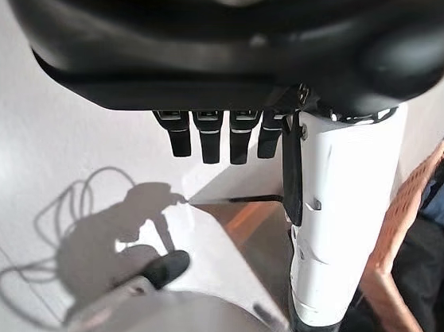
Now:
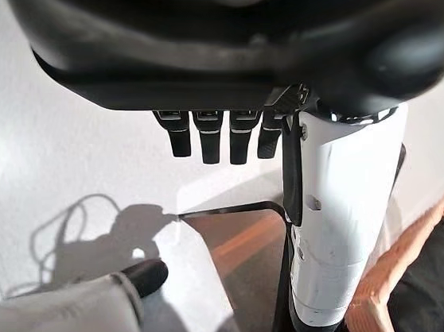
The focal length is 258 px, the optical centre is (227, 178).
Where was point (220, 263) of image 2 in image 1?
[235, 235]
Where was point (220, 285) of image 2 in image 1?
[238, 254]
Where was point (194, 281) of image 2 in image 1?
[215, 256]
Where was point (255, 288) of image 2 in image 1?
[270, 250]
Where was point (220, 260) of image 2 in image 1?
[234, 232]
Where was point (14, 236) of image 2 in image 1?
[43, 256]
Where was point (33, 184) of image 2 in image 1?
[44, 205]
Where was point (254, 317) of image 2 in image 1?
[274, 274]
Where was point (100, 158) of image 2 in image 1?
[99, 164]
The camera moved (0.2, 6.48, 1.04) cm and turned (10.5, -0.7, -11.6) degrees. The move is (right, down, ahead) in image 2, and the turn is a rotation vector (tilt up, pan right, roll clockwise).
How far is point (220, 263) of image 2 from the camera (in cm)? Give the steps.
In image 1: (235, 235)
Lens distortion: small
Corrected for the turn = (235, 235) rotated by (-10.5, 0.7, 11.6) degrees = (221, 288)
Disparity in y = 288 - 263 = 25 px
Pixels from centre = 288 - 178 = 110 px
Depth = (focal length * move down - pixels from centre * move ahead) / disparity = (258 * 6.48 - 110 * 1.04) / 25 = (1671.84 - 114.4) / 25 = 1557.44 / 25 = 62.3 cm
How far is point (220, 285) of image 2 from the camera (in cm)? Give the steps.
In image 1: (238, 254)
Lens distortion: small
Corrected for the turn = (238, 254) rotated by (-10.5, 0.7, 11.6) degrees = (220, 310)
Disparity in y = 310 - 285 = 25 px
Pixels from centre = 310 - 178 = 132 px
Depth = (focal length * move down - pixels from centre * move ahead) / disparity = (258 * 6.48 - 132 * 1.04) / 25 = (1671.84 - 137.28) / 25 = 1534.56 / 25 = 61.4 cm
